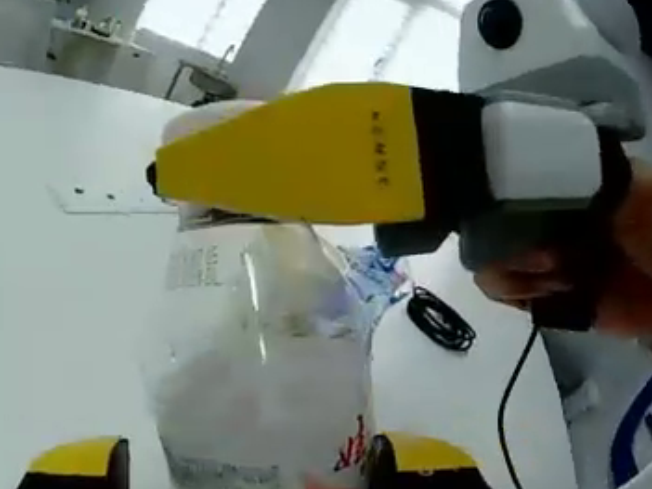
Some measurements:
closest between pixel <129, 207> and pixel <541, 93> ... pixel <541, 93>
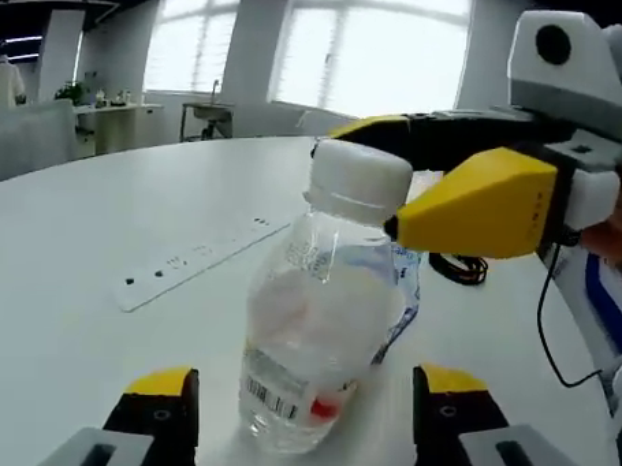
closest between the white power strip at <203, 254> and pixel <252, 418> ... pixel <252, 418>
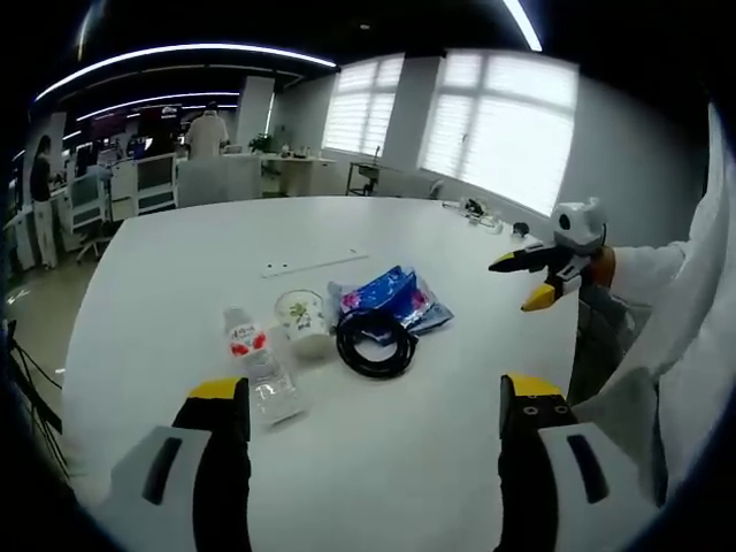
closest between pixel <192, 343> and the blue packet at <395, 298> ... pixel <192, 343>
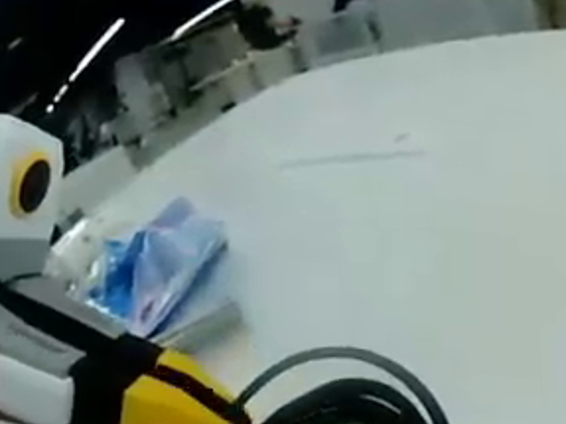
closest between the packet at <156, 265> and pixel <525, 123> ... the packet at <156, 265>
